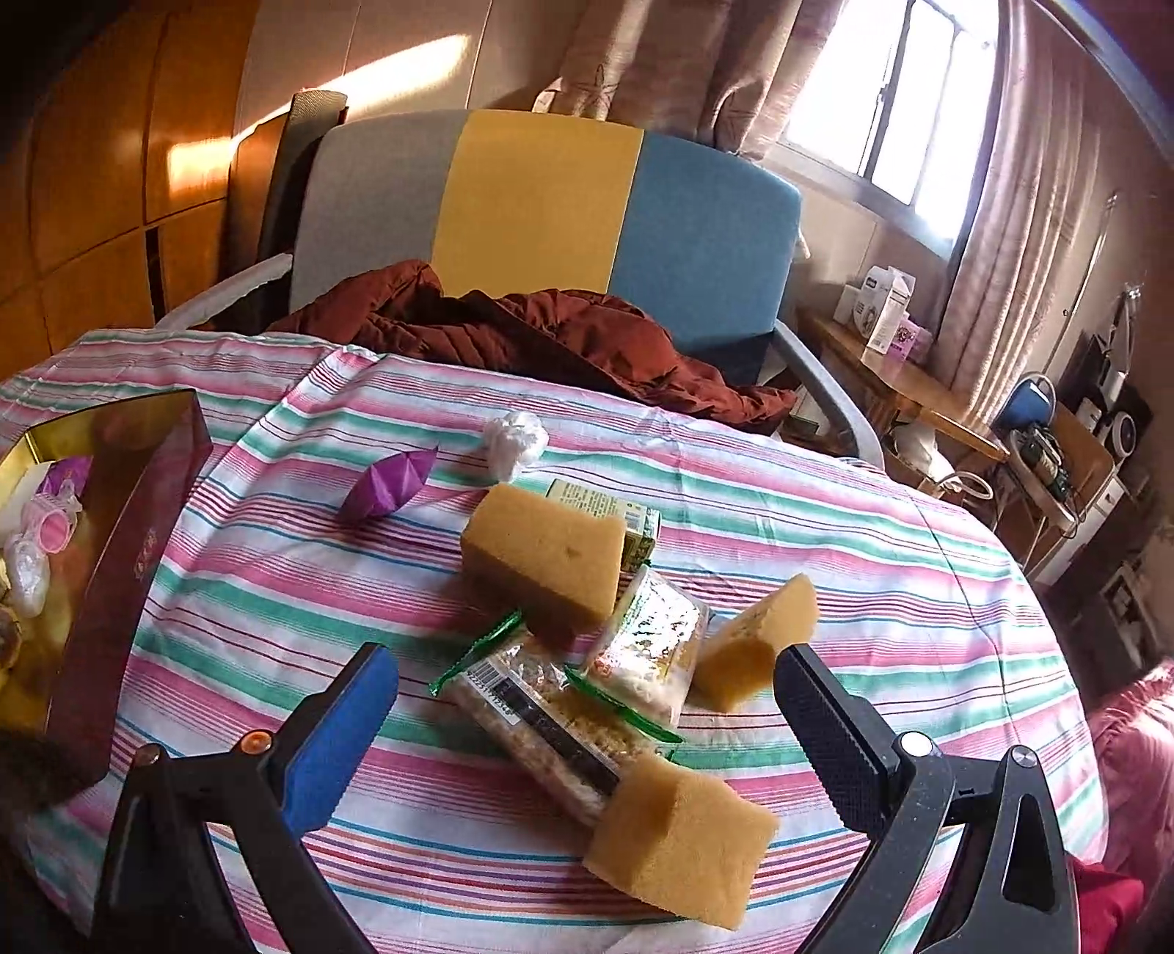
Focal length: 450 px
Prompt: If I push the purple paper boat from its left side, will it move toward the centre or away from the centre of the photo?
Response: Toward the centre.

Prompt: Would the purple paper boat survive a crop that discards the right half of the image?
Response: Yes.

